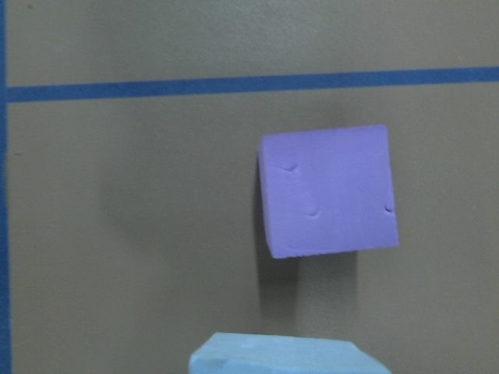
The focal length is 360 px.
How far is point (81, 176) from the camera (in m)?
0.22
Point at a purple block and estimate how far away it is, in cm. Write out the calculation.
Location: (326, 178)
Opposite edges: (262, 197), (391, 185)
Size in pixels = √((391 − 262)² + (197 − 185)²) = 130 px
Actual size ≈ 6.0 cm
Depth = focal length × actual size ÷ size in pixels = 360 × 6.0 ÷ 130 = 16.6 cm
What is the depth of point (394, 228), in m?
0.17
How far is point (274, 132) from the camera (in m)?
0.23
